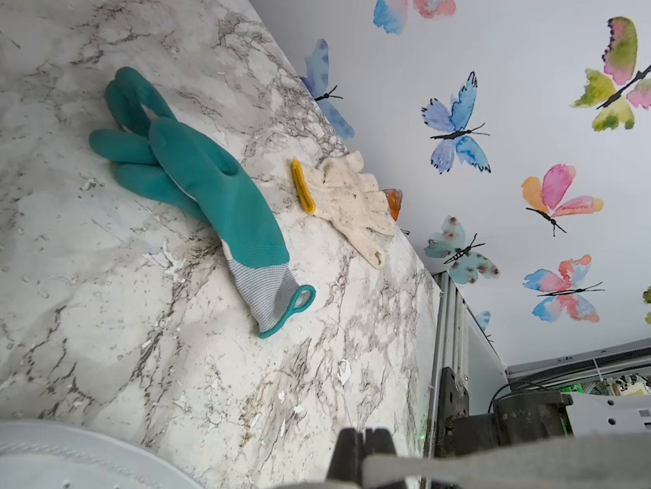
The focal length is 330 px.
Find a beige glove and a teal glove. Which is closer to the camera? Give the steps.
Beige glove: pixel (341, 197), depth ≈ 42.4 cm
Teal glove: pixel (175, 168), depth ≈ 22.1 cm
Compare the depths: 22.1 < 42.4
Closer to the camera: teal glove
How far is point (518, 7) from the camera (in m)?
0.420
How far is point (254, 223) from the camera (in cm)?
26.8
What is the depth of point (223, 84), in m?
0.337
